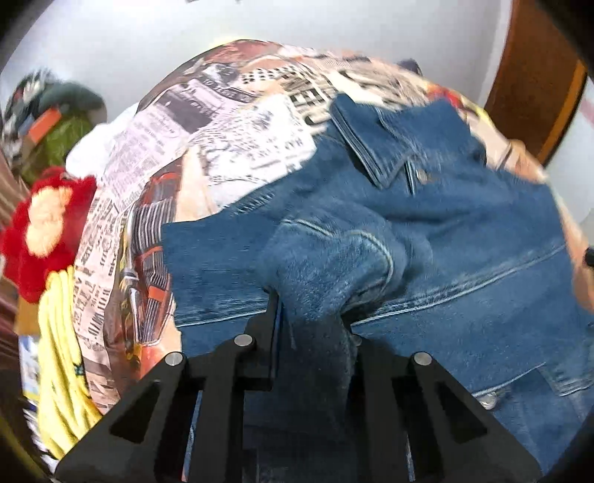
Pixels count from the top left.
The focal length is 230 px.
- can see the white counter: no
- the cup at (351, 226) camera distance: not in this picture
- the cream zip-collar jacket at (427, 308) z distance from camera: no cream zip-collar jacket in view
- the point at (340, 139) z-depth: 19.8 centimetres
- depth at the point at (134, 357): 17.5 centimetres
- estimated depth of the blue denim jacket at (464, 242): 16.4 centimetres
